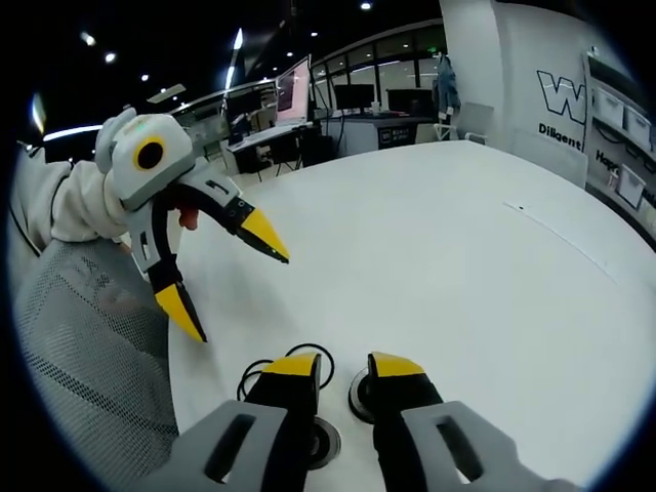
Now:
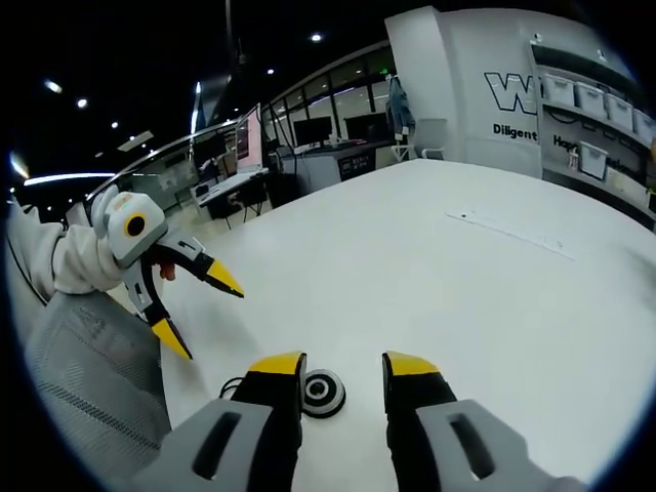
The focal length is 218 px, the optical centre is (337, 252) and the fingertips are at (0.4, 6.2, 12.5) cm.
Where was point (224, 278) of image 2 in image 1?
[265, 235]
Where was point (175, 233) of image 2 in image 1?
[203, 170]
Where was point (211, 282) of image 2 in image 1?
[245, 238]
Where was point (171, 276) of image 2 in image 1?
[192, 225]
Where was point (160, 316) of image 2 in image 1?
[168, 280]
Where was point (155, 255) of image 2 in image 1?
[174, 197]
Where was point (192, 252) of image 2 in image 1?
[224, 196]
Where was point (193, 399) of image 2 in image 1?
[204, 383]
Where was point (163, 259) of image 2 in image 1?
[184, 203]
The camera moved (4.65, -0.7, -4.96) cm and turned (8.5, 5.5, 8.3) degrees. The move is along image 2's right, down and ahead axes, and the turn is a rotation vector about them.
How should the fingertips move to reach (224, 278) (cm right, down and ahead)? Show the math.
In image 1: (265, 235)
Lens distortion: too large to triangulate
Depth ≈ 20.7 cm
Right of the camera ≈ -11.8 cm
Down from the camera ≈ 2.7 cm
From the fingertips = (right, down, depth) − fingertips = (-11.8, 2.7, 20.7) − (0.4, 6.2, 12.5) = (-12.2, -3.5, 8.2) cm
Between the fingers? no
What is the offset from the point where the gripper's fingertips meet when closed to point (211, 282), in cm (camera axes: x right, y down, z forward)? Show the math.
In image 1: (245, 238)
Lens distortion: too large to triangulate
Depth ≈ 20.7 cm
Right of the camera ≈ -13.7 cm
Down from the camera ≈ 3.3 cm
From the fingertips = (right, down, depth) − fingertips = (-13.7, 3.3, 20.7) − (0.4, 6.2, 12.5) = (-14.1, -2.9, 8.2) cm
Between the fingers? no
